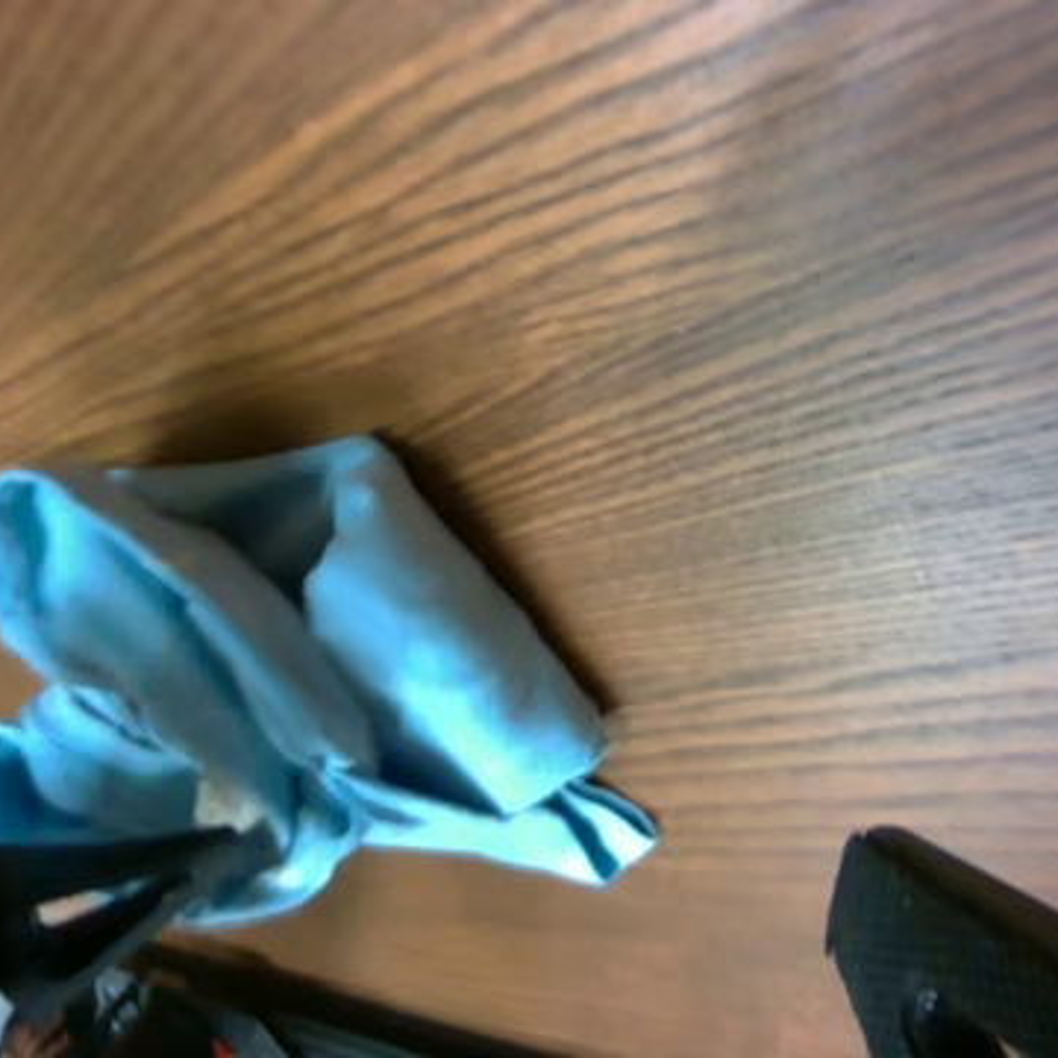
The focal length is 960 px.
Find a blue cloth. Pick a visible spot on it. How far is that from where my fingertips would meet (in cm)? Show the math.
Where the fingertips would meet: pixel (386, 875), depth: about 9.5 cm
Blue cloth: pixel (310, 689), depth: about 22.8 cm
Forward = object depth - fingertip depth = 22.8 - 9.5 = 13.3 cm
Right of the fingertips: about -1.9 cm
Down from the fingertips: about 0.4 cm
Distance = sqrt(forward^2 + right^2 + down^2) = sqrt(13.3^2 + (-1.9)^2 + 0.4^2) = 13.4 cm
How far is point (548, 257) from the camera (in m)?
0.201
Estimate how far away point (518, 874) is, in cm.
34.8
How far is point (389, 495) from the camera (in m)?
0.239
